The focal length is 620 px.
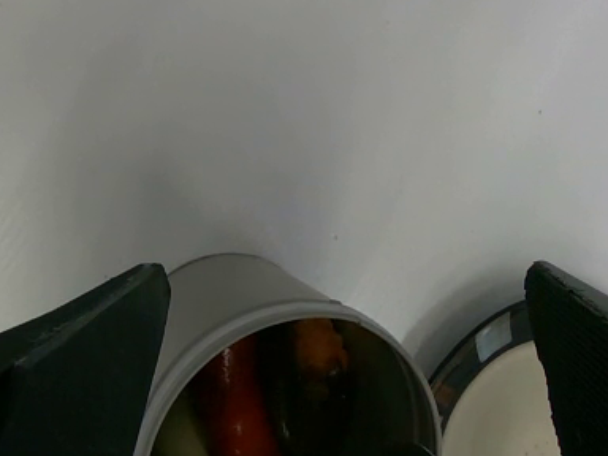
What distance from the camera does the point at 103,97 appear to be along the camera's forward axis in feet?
1.06

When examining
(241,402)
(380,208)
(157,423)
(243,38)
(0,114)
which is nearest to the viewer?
(157,423)

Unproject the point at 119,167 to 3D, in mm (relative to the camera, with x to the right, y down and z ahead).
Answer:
(-96, -32, 328)

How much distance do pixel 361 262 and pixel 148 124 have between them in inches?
5.69

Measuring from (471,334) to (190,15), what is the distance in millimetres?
241

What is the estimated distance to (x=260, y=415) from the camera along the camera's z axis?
0.859 feet

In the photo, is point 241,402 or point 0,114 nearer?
point 241,402

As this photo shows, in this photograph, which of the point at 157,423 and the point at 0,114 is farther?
the point at 0,114

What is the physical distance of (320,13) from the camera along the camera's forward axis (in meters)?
0.35

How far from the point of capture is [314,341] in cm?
25.7

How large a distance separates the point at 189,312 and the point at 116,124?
0.13 metres

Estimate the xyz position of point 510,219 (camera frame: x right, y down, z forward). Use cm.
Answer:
(13.4, -0.6, 39.5)

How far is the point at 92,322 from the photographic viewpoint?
11.1 cm

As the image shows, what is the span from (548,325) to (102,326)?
91 millimetres

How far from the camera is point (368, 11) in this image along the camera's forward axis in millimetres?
358

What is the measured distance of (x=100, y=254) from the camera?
1.079 feet

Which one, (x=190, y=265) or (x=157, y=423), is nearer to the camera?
(x=157, y=423)

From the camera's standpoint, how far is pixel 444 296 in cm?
38.6

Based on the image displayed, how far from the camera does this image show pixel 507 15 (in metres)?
0.38

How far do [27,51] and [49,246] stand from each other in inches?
3.87

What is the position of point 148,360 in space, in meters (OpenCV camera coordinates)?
(-0.034, 0.029, 0.140)

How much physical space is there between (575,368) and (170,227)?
25.5 cm

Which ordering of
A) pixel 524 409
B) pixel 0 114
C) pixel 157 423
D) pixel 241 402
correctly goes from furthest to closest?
pixel 524 409, pixel 0 114, pixel 241 402, pixel 157 423
